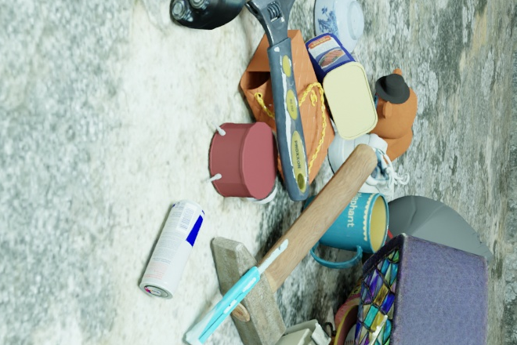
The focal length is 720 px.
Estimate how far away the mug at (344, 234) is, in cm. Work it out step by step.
Opposite edges: (382, 194), (323, 266)
True span ~ 12.6 cm
Span in pixels = sqrt((382 - 323)**2 + (266 - 194)**2) = 93 px
Distance = focal length * true span / span in pixels = 720 * 12.6 / 93 = 97.5 cm
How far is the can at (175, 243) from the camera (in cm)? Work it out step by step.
Opposite edges: (192, 201), (153, 296)
True span ~ 9.6 cm
Span in pixels = sqrt((192 - 153)**2 + (296 - 201)**2) = 103 px
Distance = focal length * true span / span in pixels = 720 * 9.6 / 103 = 67.1 cm
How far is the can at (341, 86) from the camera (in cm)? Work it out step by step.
Opposite edges: (326, 32), (362, 135)
True span ~ 14.4 cm
Span in pixels = sqrt((362 - 326)**2 + (135 - 32)**2) = 109 px
Distance = focal length * true span / span in pixels = 720 * 14.4 / 109 = 95.1 cm
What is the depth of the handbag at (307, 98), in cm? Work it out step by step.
Opposite edges: (261, 37), (314, 177)
True span ~ 18.2 cm
Span in pixels = sqrt((314 - 261)**2 + (177 - 37)**2) = 150 px
Distance = focal length * true span / span in pixels = 720 * 18.2 / 150 = 87.4 cm
